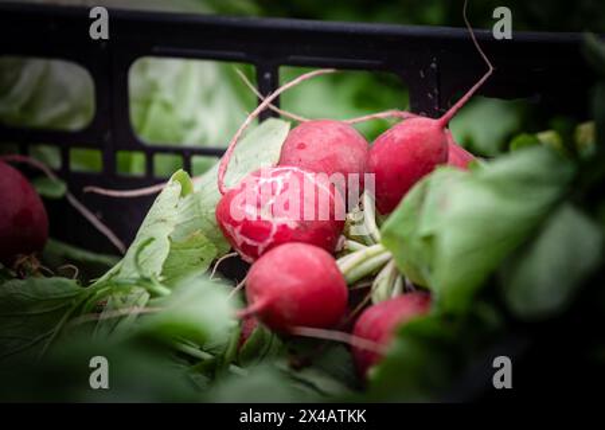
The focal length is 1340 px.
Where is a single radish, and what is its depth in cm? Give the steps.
Pixel: (277, 202)
Edge pixels: (262, 101), (285, 242)
Size in the image = √((285 − 262)² + (242 − 101)²) = 143 px
Physical size ≈ 4.3 cm
Distance from the camera = focal length × physical size ÷ size in the image = 1340 × 4.3 ÷ 143 = 40.3 cm
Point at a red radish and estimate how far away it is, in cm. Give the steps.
Pixel: (414, 148)
Edge pixels: (377, 207), (484, 54)
Size in the image = √((484 − 377)² + (207 − 54)²) = 187 px
Physical size ≈ 5.7 cm
Distance from the camera = focal length × physical size ÷ size in the image = 1340 × 5.7 ÷ 187 = 40.8 cm
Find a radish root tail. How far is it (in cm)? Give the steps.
Pixel: (256, 114)
Edge pixels: (217, 184), (320, 69)
Size in the image = √((320 − 217)² + (184 − 69)²) = 154 px
Physical size ≈ 5.0 cm
Distance from the camera = focal length × physical size ÷ size in the image = 1340 × 5.0 ÷ 154 = 43.5 cm
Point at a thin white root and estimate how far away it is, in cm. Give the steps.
Pixel: (347, 121)
Edge pixels: (235, 71), (417, 116)
Size in the image = √((417 − 235)² + (116 − 71)²) = 187 px
Physical size ≈ 6.3 cm
Distance from the camera = focal length × physical size ÷ size in the image = 1340 × 6.3 ÷ 187 = 45.1 cm
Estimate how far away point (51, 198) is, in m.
0.56
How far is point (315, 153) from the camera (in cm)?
43.1
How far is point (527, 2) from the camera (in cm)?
68.7
